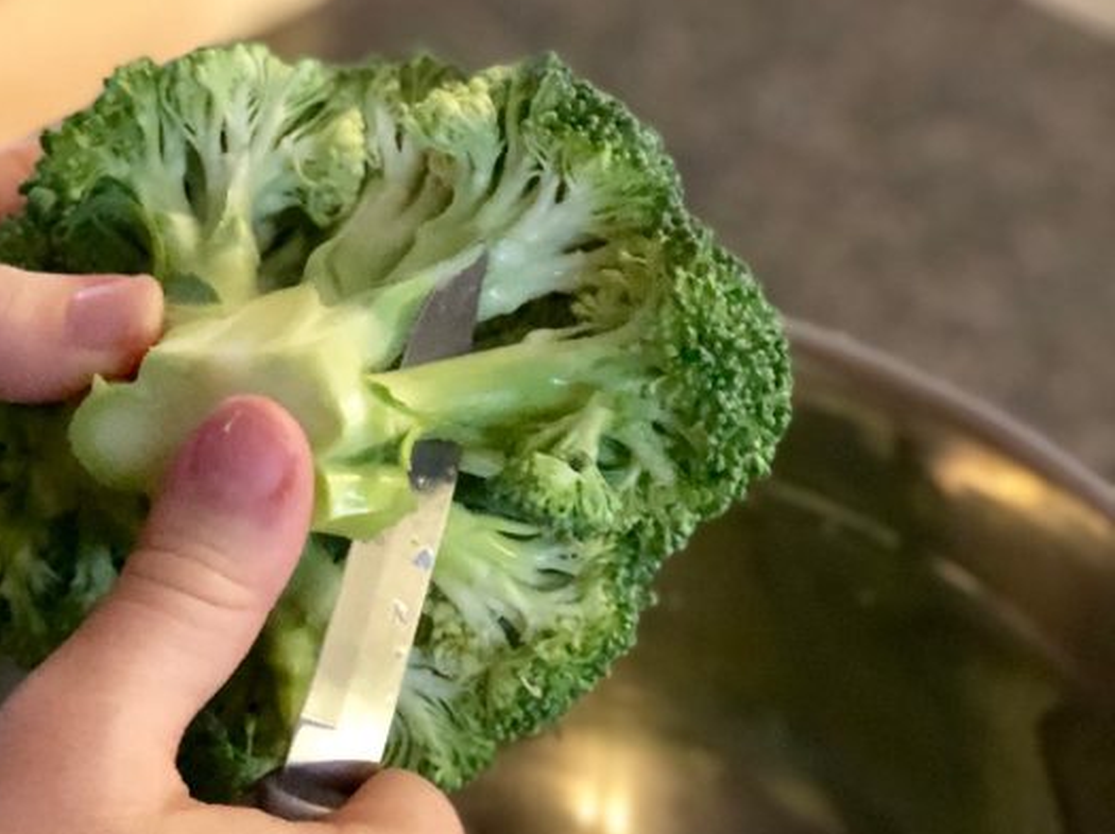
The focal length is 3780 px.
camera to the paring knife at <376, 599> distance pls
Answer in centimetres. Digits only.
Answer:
58.9
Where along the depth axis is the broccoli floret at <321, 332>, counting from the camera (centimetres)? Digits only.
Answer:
58.5
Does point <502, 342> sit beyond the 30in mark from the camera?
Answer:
No.
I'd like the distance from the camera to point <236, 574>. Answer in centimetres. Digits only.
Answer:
55.8
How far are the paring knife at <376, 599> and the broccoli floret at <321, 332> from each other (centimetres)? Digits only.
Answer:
4.2
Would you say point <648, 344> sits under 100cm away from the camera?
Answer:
Yes.
